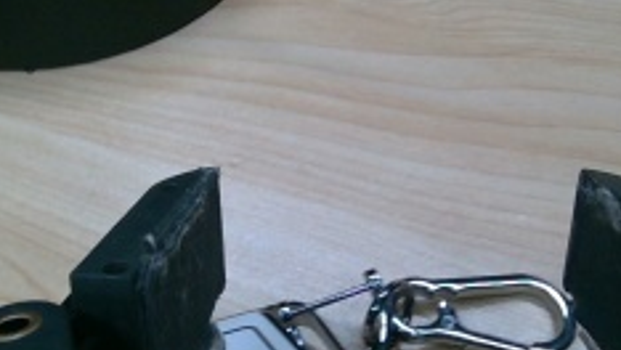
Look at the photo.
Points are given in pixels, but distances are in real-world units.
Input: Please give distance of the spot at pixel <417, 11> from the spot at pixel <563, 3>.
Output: 5.6 centimetres
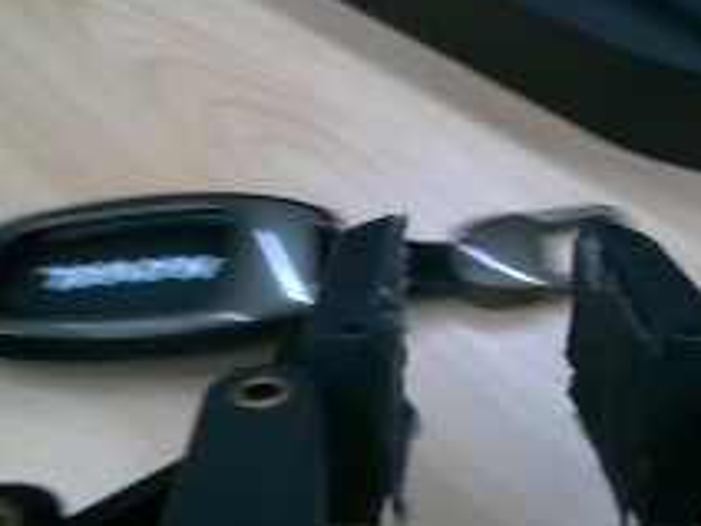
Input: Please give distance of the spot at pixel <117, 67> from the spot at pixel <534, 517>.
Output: 17.1 centimetres
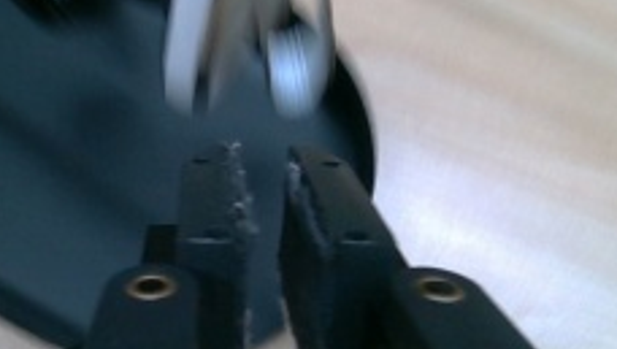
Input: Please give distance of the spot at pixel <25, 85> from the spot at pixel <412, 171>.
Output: 16.5 centimetres
